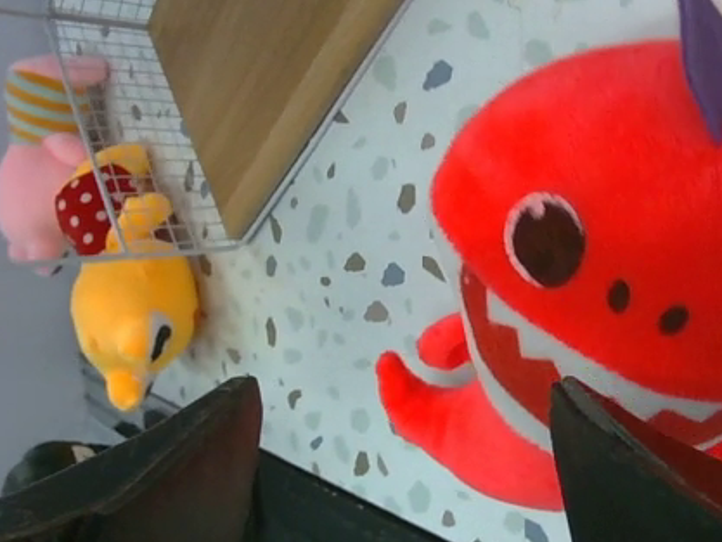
Q: Looking at this photo, what's the depth of point (366, 281)?
[a] 376 mm
[b] 197 mm
A: a
Q: distance from camera to point (612, 343)?
[a] 149 mm
[b] 218 mm
A: a
Q: Distance of point (253, 239) relative to point (537, 309)?
[a] 541 mm
[b] 326 mm
A: b
Q: For point (537, 309) and point (253, 239), whose distance to the camera is larger?
[a] point (253, 239)
[b] point (537, 309)
A: a
Q: Find the depth of point (272, 73).
[a] 399 mm
[b] 624 mm
A: a
Q: From this vantage point, how far off is point (475, 251)?
[a] 96 mm
[b] 177 mm
[c] 328 mm
[d] 607 mm
A: b
